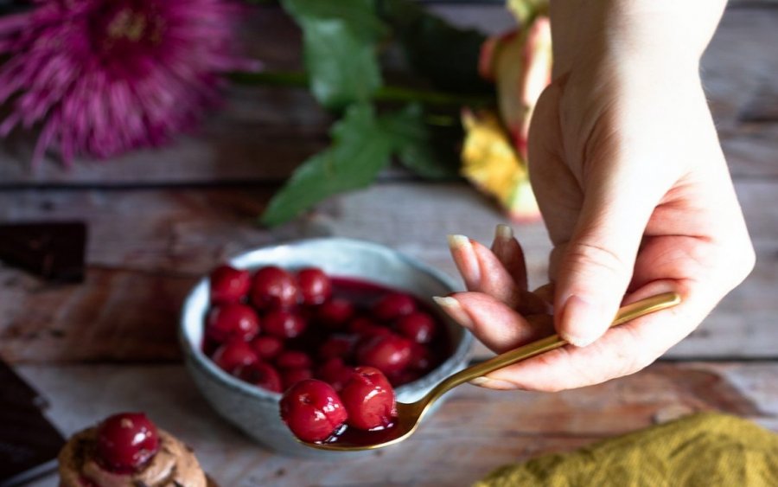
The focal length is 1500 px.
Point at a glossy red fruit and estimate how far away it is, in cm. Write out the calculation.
Location: (312, 410)
Endpoints: (284, 393), (340, 427)
Apparent size = √((340 - 284)² + (427 - 393)²) = 66 px
Physical size ≈ 2.2 cm
Distance from the camera = focal length × physical size / apparent size = 1500 × 2.2 / 66 = 50.0 cm
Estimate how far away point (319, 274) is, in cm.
66.5
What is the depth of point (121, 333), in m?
0.687
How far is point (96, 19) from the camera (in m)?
0.752
